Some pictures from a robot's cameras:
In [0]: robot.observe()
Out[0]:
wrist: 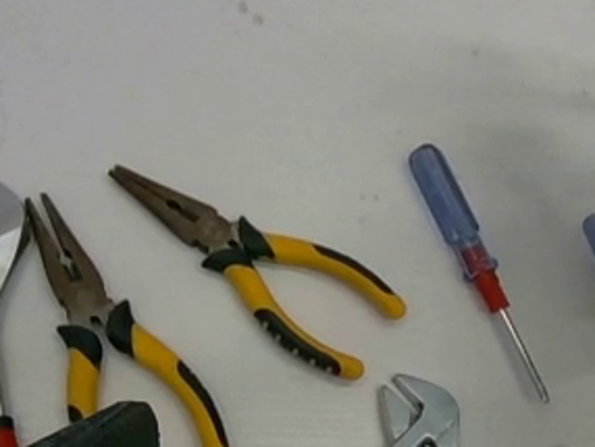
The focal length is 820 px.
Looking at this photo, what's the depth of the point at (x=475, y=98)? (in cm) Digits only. 49.1
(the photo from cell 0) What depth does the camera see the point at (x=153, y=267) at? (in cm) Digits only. 41.6
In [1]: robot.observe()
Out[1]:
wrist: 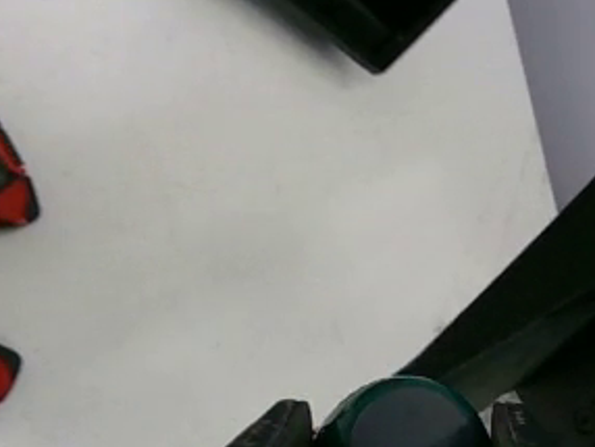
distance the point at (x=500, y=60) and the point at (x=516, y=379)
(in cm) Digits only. 50.3
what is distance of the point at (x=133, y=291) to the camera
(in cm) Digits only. 39.3
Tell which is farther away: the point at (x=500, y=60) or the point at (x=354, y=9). point at (x=500, y=60)
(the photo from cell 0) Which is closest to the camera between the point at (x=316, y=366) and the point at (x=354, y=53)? point at (x=316, y=366)
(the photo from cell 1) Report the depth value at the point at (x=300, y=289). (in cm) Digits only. 46.7
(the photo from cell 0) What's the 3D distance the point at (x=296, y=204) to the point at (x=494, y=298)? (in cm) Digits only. 11.6
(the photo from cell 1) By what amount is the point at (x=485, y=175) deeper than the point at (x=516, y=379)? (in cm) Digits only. 42.9
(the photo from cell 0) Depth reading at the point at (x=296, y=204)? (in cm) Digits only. 44.3
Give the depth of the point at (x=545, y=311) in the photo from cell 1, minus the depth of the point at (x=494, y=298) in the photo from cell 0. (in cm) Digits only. -25.6
